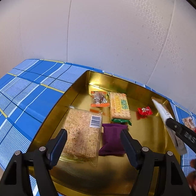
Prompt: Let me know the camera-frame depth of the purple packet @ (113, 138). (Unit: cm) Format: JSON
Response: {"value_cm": 14.9}

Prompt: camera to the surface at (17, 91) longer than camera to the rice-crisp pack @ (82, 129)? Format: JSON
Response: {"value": true}

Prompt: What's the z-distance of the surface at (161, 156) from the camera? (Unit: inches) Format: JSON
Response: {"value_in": 2.4}

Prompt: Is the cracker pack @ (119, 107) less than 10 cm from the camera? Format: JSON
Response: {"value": false}

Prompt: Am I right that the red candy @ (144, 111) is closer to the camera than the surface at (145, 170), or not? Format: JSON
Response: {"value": false}

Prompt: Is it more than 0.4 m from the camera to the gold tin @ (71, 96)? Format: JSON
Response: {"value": false}

